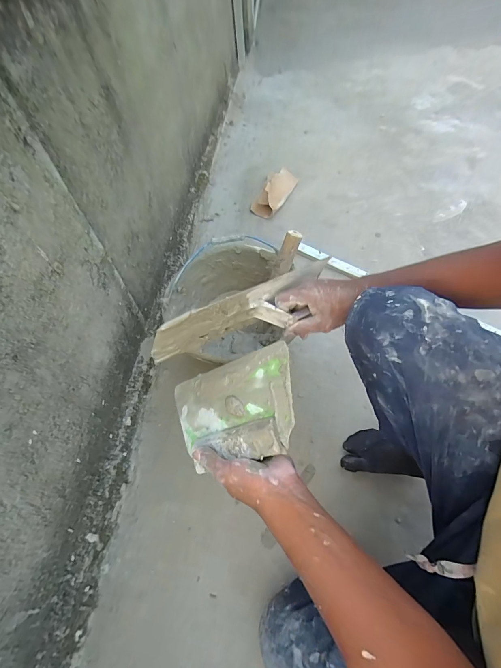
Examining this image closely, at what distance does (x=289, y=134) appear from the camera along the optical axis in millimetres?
1281

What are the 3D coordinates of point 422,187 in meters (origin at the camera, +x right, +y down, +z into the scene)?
(0.586, -0.501, 1.059)

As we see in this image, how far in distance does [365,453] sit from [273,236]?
68.3 centimetres

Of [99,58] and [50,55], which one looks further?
[99,58]

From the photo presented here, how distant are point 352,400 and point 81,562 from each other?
622 mm

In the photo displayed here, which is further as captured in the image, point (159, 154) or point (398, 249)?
point (398, 249)

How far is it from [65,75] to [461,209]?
1100 millimetres

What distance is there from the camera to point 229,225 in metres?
1.032

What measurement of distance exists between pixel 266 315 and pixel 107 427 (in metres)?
0.429

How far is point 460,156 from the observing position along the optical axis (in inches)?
44.13

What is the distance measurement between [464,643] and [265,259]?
64.8cm

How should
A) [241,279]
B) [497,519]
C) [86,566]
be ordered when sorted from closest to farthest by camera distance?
[497,519]
[86,566]
[241,279]

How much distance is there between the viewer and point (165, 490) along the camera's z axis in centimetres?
64.6

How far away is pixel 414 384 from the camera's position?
32.0cm

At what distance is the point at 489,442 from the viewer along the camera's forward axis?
0.324m

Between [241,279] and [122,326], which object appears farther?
[241,279]

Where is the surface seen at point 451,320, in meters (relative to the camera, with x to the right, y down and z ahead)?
(0.200, -0.013, 0.310)

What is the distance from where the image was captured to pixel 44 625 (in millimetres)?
492

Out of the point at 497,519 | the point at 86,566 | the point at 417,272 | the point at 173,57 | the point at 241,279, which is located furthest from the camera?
the point at 173,57

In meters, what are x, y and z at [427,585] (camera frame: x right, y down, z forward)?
(0.209, 0.296, 0.365)

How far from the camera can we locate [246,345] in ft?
2.337

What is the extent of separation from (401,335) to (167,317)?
17.85 inches

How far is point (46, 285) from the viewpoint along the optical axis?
17.91 inches
